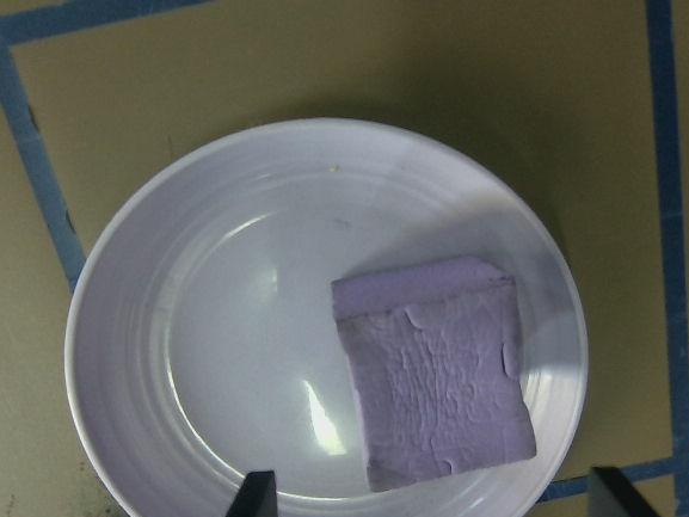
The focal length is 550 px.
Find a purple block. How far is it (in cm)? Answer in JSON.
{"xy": [437, 370], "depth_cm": 17.5}
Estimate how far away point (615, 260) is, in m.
0.231
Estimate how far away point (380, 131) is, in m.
0.189
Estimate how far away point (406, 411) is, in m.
0.176
